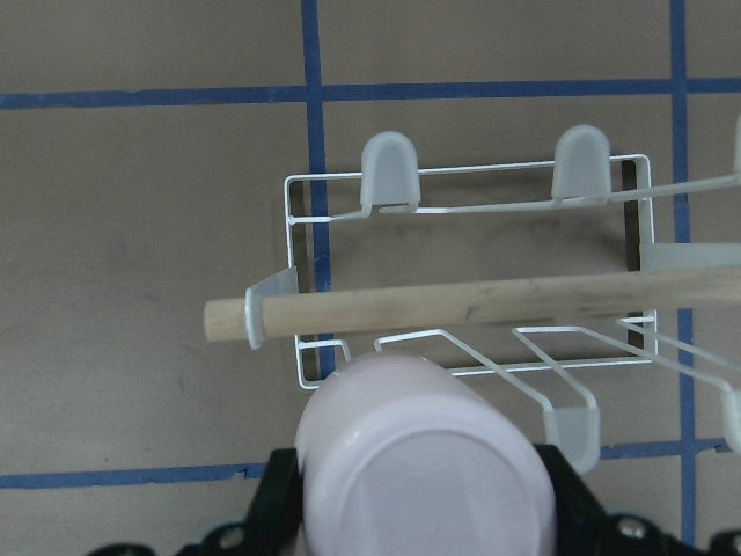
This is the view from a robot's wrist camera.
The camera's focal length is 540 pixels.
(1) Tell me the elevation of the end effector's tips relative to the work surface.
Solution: 0.186 m
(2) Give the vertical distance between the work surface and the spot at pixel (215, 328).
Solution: 0.172 m
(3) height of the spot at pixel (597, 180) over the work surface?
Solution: 0.156 m
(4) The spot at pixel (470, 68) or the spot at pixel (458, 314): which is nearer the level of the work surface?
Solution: the spot at pixel (470, 68)
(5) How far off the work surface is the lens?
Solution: 0.341 m
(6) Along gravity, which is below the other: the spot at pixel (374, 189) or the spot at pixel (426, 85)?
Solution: the spot at pixel (426, 85)
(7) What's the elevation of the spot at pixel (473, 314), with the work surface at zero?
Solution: 0.171 m
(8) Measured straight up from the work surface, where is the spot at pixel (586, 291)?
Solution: 0.172 m
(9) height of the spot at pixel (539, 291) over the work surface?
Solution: 0.171 m
